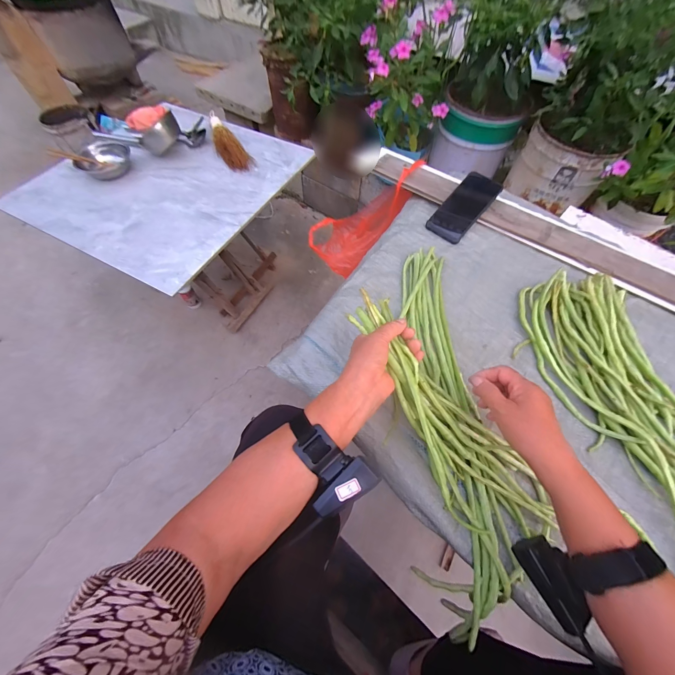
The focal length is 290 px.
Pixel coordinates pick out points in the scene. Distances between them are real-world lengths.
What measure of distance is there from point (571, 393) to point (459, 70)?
1131 mm

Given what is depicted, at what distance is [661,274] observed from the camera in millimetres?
544

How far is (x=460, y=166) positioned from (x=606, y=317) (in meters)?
0.876

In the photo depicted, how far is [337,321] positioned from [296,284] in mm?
1011

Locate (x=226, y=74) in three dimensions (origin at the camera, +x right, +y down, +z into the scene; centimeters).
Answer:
(-64.4, -152.2, 169.4)

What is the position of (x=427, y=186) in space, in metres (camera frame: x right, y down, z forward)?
(0.200, -0.336, 0.649)

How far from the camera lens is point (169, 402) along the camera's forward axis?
118.4cm

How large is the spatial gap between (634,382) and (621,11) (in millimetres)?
873

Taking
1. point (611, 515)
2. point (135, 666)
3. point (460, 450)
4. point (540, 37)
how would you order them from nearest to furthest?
point (135, 666) → point (611, 515) → point (460, 450) → point (540, 37)

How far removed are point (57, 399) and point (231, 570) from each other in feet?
4.113

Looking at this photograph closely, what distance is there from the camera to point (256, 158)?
1113mm

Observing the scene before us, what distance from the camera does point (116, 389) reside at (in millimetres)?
1170

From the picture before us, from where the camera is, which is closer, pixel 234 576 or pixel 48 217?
pixel 234 576

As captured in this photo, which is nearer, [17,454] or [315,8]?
[315,8]

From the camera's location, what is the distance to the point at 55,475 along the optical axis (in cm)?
101.0

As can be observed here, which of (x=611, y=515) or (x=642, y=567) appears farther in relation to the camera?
(x=611, y=515)

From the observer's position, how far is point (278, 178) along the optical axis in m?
1.051

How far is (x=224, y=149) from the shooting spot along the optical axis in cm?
102.9

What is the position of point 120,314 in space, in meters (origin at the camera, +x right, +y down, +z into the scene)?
(-0.978, -0.104, 1.316)

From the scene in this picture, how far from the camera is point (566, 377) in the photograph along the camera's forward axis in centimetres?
46.5

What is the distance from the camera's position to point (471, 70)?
967mm

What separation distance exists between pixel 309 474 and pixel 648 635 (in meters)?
0.280

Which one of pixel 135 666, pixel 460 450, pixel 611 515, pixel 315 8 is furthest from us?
pixel 315 8
